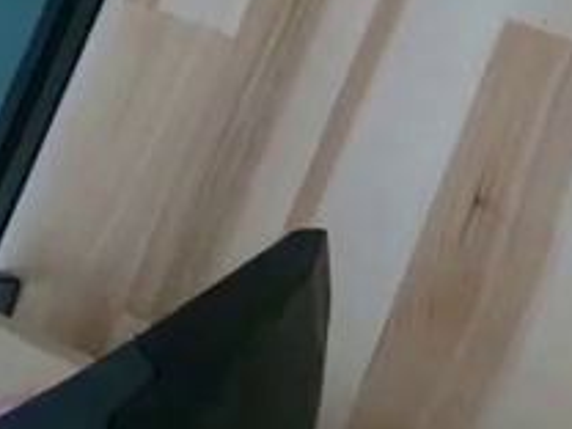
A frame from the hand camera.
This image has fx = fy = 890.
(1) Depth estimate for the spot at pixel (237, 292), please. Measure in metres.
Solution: 0.089 m
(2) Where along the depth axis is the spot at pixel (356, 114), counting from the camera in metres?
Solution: 0.297 m
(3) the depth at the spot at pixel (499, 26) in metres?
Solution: 0.281 m
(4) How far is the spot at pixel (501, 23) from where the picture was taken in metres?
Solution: 0.281 m
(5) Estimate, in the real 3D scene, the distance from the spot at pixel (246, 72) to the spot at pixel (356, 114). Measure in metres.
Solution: 0.043 m
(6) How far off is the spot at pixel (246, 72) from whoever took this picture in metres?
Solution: 0.312 m
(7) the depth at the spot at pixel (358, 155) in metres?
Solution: 0.295 m
